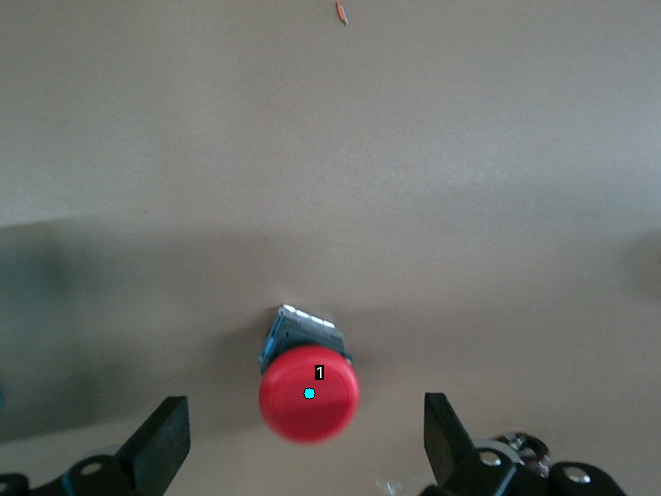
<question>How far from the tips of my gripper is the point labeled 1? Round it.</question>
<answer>0.01 m</answer>
